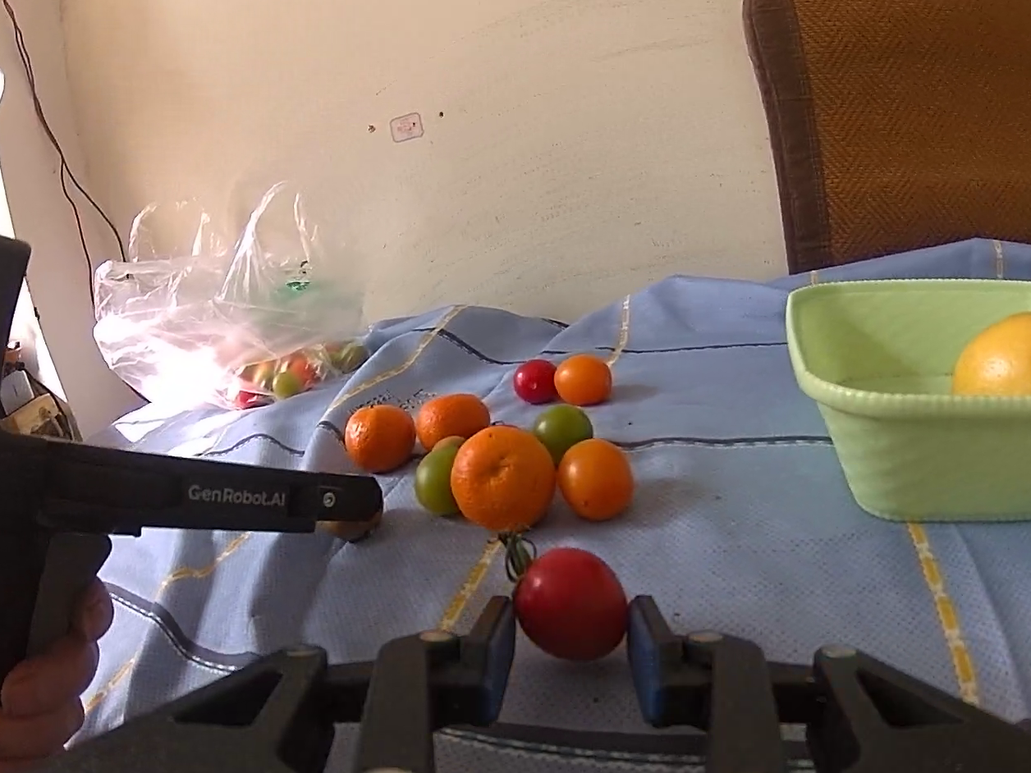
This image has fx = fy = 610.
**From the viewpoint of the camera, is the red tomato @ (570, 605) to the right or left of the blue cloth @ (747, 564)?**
left

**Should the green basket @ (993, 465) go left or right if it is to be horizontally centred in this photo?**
left

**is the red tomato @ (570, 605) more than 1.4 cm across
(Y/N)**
Y.

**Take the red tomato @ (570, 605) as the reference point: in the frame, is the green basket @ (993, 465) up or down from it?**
up

